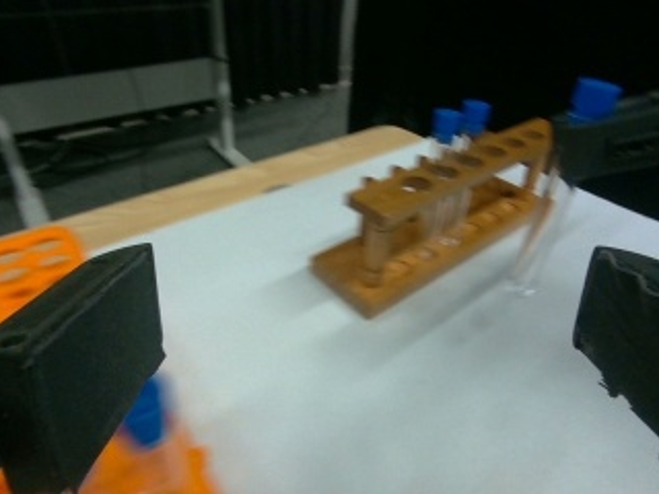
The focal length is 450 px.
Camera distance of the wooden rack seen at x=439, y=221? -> 0.334m
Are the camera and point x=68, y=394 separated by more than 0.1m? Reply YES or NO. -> NO
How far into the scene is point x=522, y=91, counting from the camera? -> 1.080m
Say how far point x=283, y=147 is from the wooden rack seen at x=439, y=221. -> 1.747m
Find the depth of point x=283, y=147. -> 2.003m
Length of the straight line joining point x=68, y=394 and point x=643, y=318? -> 0.091m
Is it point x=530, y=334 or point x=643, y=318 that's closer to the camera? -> point x=643, y=318
